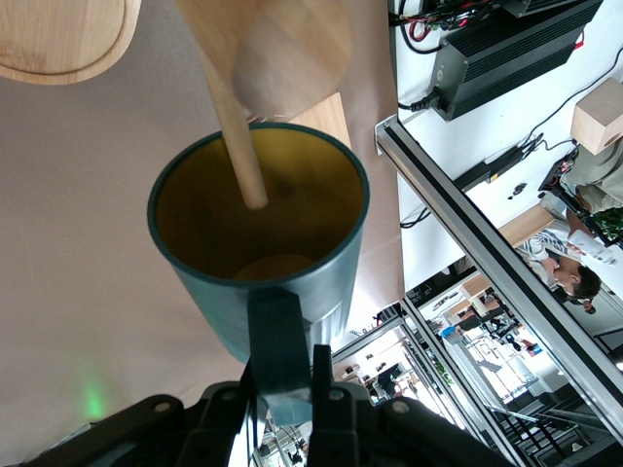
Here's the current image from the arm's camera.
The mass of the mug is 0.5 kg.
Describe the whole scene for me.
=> A black gripper is at the handle of a dark teal mug with a mustard-coloured inside, and a wooden utensil stands in the mug. Other wooden items lie on a plain brownish surface nearby. Beyond a metal frame there is a busy workspace with cables, electronic equipment and people.
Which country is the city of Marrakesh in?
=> Marrakesh is in Morocco.
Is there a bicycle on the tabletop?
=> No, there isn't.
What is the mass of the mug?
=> The mug has a mass of 0.5 kg.
What is the distance between the camera and point x=35, y=104? Give it in centimeters. Just the number.
=> 32.4
The spot at pixel x=237, y=127 and point x=271, y=35: distance? Give it in centimeters. Just the number.
=> 3.2
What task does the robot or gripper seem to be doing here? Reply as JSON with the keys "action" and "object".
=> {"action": "gripping by the handle", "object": "mug"}
